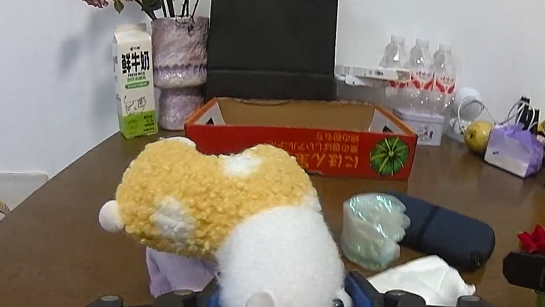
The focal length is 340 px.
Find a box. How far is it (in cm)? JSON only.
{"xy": [336, 139], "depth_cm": 44.4}
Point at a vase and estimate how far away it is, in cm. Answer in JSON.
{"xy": [179, 38], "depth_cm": 57.8}
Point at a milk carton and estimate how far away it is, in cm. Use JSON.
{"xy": [131, 40], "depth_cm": 54.8}
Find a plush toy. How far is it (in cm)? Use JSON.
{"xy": [246, 210], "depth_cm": 13.6}
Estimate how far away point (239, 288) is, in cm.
11.5
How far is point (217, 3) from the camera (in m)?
0.569
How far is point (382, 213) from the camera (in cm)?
27.7
